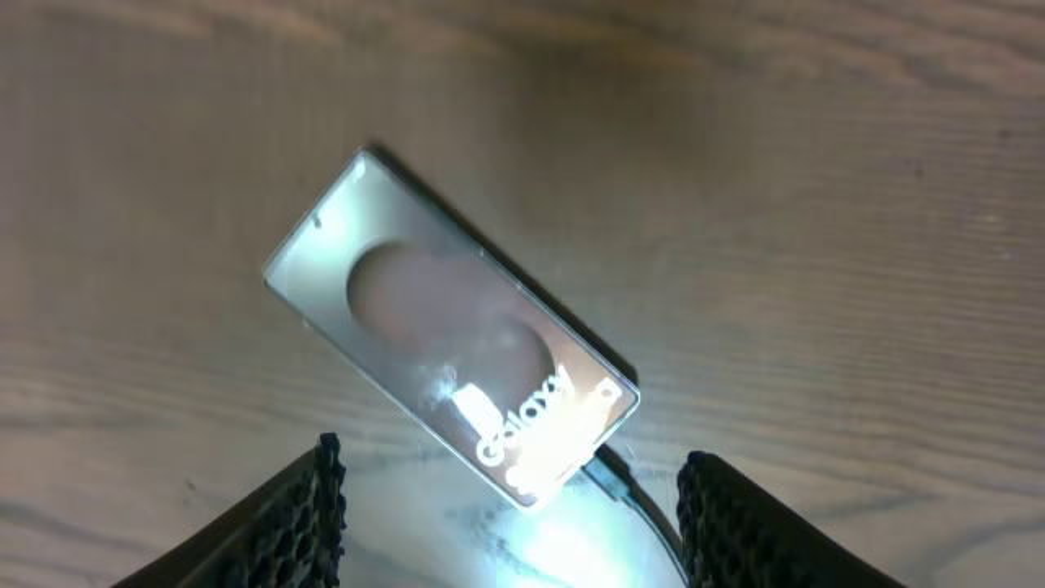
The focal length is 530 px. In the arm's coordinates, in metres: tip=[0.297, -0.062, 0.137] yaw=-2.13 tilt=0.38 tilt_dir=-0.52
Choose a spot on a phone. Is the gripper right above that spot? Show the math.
Phone: pixel (487, 361)
Where the gripper would land: (529, 348)
Offset right in the picture ≈ -0.019 m
Offset up in the picture ≈ -0.007 m
Picture right, in the arm's axes = (cos(yaw), sin(yaw)) = (cos(-2.13), sin(-2.13)) = (-0.531, -0.848)
Picture up, in the arm's axes = (-sin(yaw), cos(yaw)) = (0.848, -0.531)
Move = offset right × picture right + offset up × picture up = -0.019 × (-0.531, -0.848) + (-0.007) × (0.848, -0.531) = (0.004, 0.020) m
New position = tip + move = (0.297, -0.062) + (0.004, 0.020) = (0.301, -0.042) m
Distance to move = √(0.004² + 0.020²) = 0.02040 m
Lined up (within 0.02 m)? 0.02040 ≥ 0.02, so no
